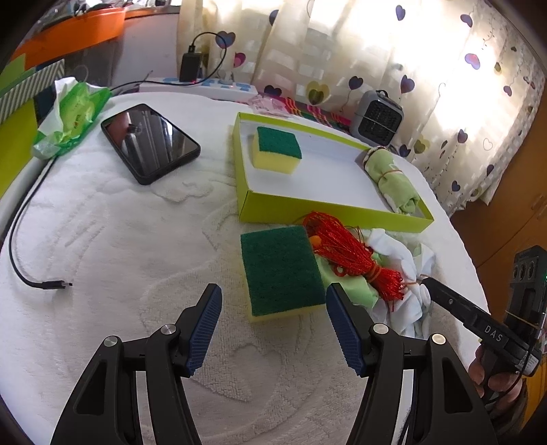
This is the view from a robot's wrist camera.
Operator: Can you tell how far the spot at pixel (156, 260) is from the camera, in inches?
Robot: That's 5.3 inches.
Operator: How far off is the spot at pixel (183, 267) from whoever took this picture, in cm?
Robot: Roughly 13.9 centimetres.
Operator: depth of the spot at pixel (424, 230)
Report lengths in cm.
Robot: Close to 28.2 centimetres.
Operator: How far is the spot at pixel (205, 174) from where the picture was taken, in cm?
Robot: Estimated at 19.8 centimetres.
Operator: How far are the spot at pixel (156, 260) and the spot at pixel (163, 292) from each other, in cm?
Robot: The distance is about 2.5 centimetres.
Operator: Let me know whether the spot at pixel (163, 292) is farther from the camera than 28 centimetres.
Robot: no
